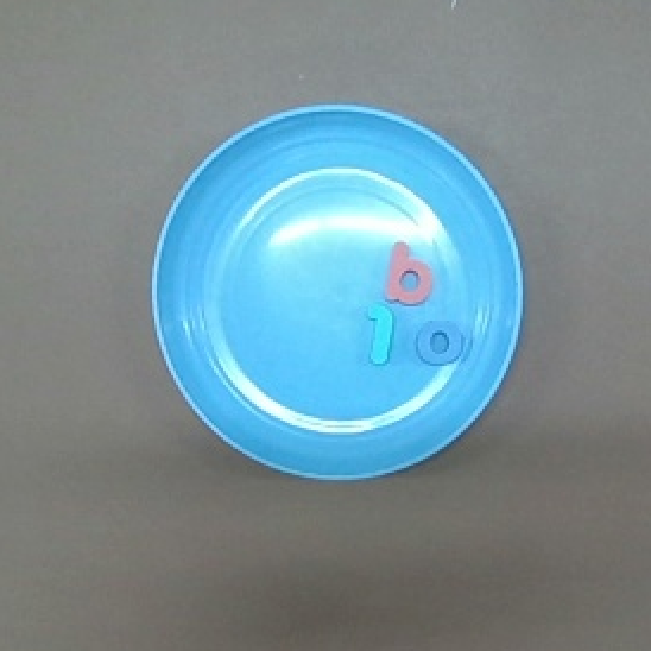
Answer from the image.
> Planning a pinch grasp on the blue plate @ (338, 257): how wide is it? Round it.
20 centimetres
> distance from camera to the blue plate @ (338, 257)? Round it.
51 centimetres
